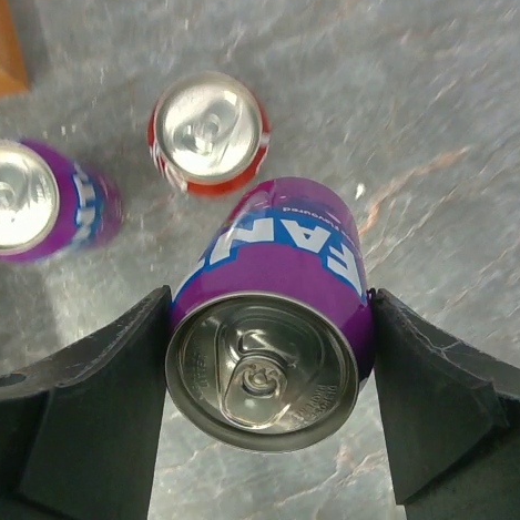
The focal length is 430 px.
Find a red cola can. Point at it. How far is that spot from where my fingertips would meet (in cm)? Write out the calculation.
Where the fingertips would meet: pixel (272, 304), depth ≈ 14.9 cm
Red cola can: pixel (207, 126), depth ≈ 21.8 cm
Ahead = object depth − fingertip depth = 21.8 − 14.9 = 6.9 cm
Right of the fingertips ≈ -3.4 cm
Down from the fingertips ≈ -8.1 cm
Straight-line distance = √(ahead² + right² + down²) = √(6.9² + (-3.4)² + (-8.1)²) = 11.2 cm
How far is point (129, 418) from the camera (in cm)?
9.6
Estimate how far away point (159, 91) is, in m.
0.323
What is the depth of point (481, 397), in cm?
6.5
